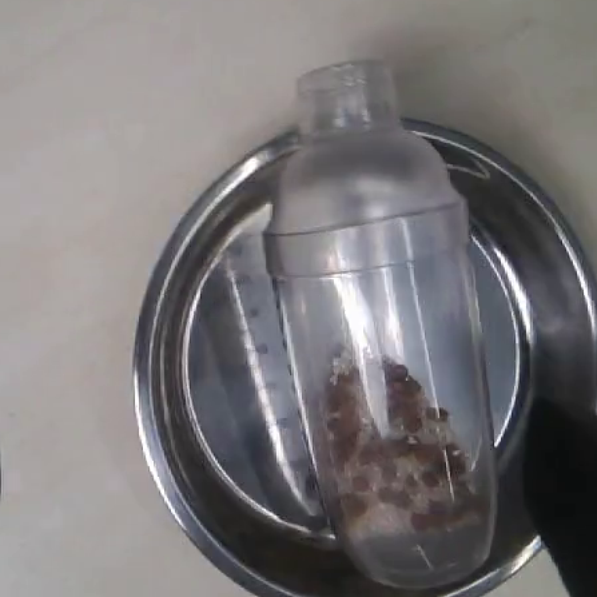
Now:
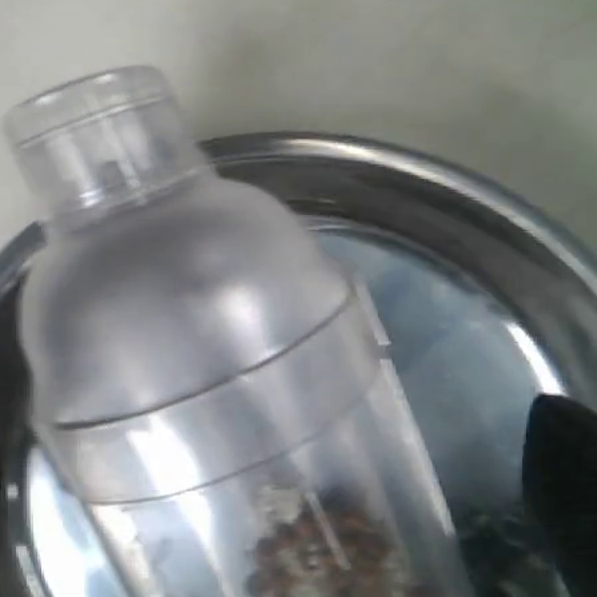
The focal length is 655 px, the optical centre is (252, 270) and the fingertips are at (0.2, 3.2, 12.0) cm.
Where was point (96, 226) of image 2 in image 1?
[335, 139]
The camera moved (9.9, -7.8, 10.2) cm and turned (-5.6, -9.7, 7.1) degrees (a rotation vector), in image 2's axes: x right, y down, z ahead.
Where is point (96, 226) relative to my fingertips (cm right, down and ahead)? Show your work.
In image 1: (335, 139)
Lens distortion: small
Without the rotation = (335, 139) rotated by (5.6, 9.7, -7.1) degrees = (432, 48)
Parallax in x = 432 − 96 = 336 px
Pixels from centre = 432 − 252 = 180 px
Depth = (focal length × move right − pixels from centre × move ahead) / parallax = (655 × 9.9 − 180 × 10.2) / 336 = (6484.5 − 1836) / 336 = 4648.5 / 336 = 13.8 cm
Right of the camera = (x − centre x) × depth / focal length = (96 − 252) × 13.8 / 655 = -3.3 cm
Down from the camera = (y − centre y) × depth / focal length = (226 − 270) × 13.8 / 655 = -0.9 cm
From the fingertips = (right, down, depth) − fingertips = (-3.3, -0.9, 13.8) − (0.2, 3.2, 12.0) = (-3.5, -4.1, 1.8) cm
Between the fingers? no
